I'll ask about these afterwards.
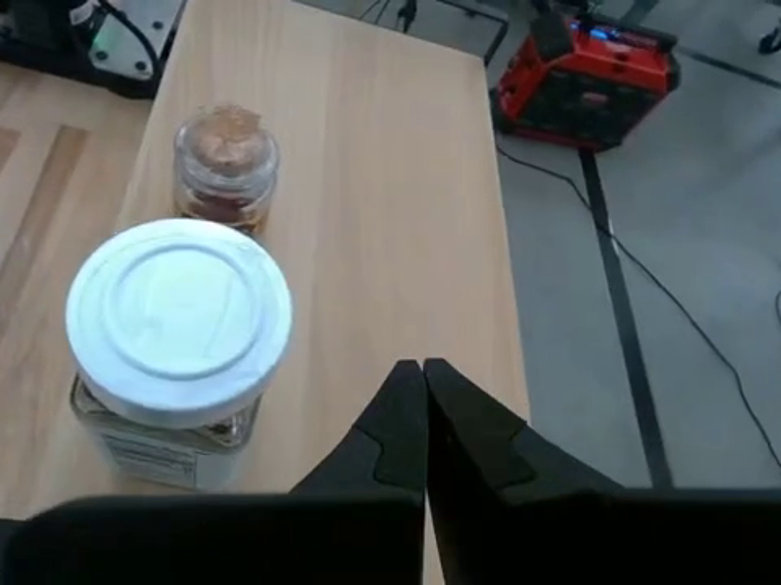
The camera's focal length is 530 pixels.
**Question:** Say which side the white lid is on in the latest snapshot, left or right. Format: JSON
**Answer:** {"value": "left"}

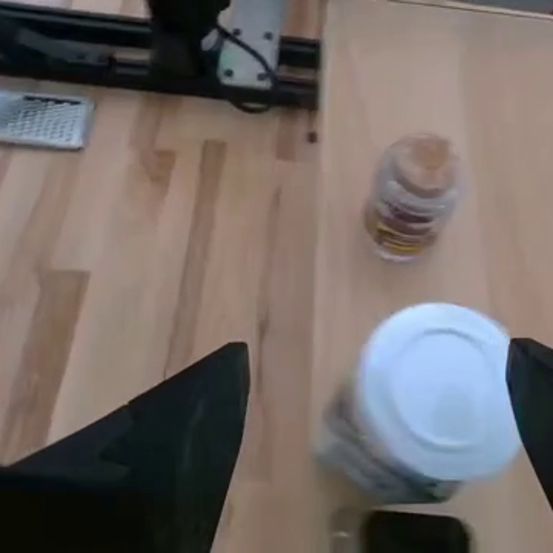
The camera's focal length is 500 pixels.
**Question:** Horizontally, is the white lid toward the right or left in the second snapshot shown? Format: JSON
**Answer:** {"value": "right"}

